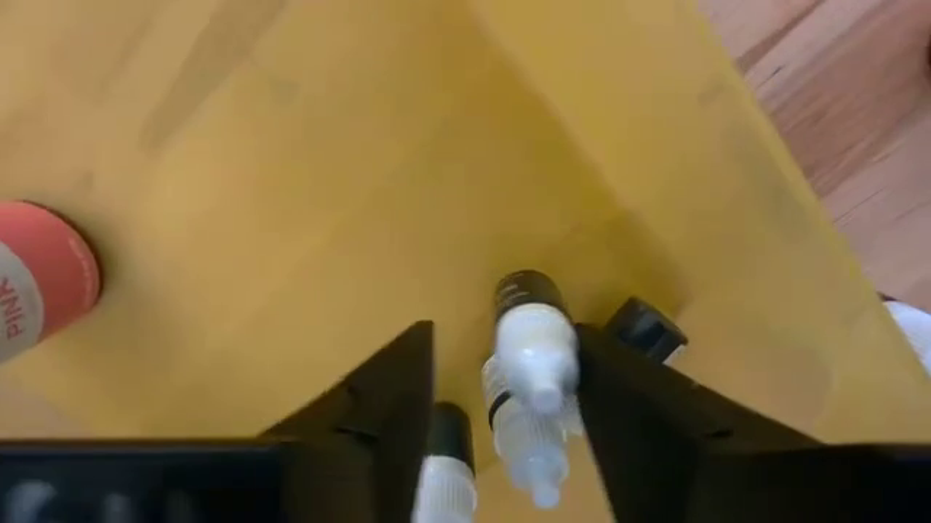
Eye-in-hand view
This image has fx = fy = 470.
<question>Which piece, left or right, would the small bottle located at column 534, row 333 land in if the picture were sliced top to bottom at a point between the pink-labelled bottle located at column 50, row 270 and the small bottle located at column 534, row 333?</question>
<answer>Right</answer>
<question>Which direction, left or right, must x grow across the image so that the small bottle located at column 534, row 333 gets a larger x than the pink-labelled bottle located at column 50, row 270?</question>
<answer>Right</answer>
